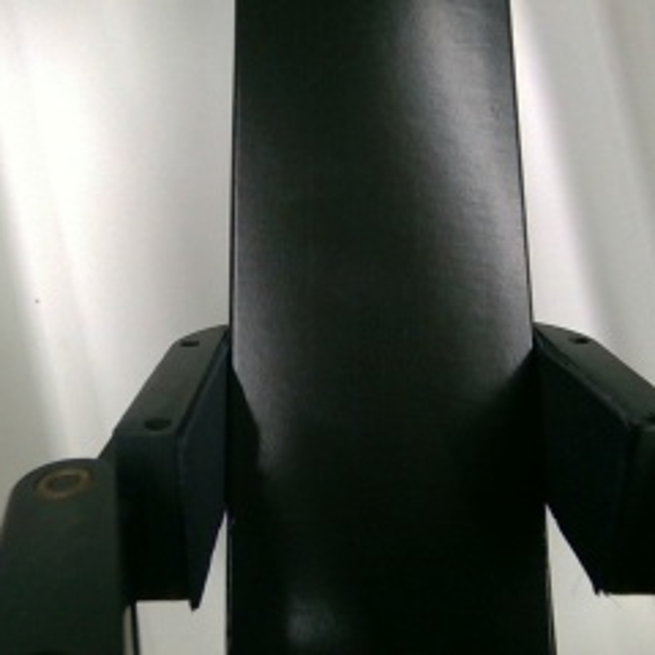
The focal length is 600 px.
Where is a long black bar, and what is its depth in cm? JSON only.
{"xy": [388, 552], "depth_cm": 8.4}
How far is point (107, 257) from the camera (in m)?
0.16
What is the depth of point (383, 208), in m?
0.09
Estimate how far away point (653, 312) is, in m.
0.18
